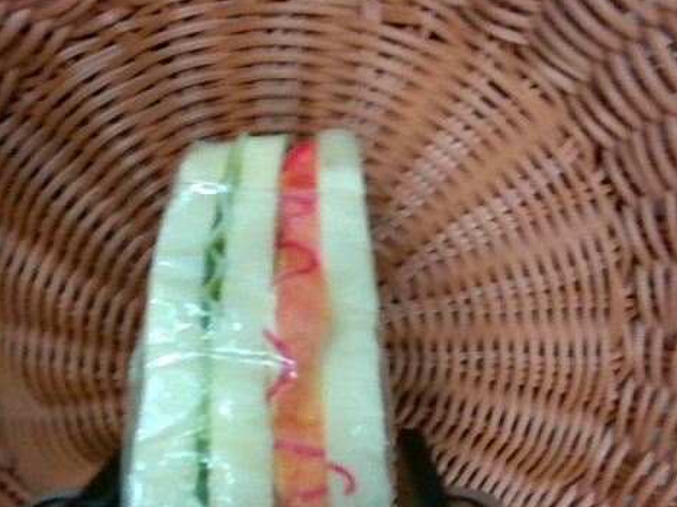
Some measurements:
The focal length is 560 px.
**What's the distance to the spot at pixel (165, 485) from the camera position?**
roughly 9.5 cm

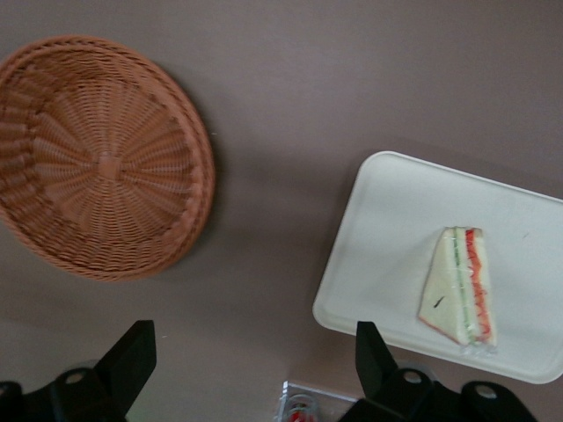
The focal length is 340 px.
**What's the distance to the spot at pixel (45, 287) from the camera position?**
roughly 52.1 cm

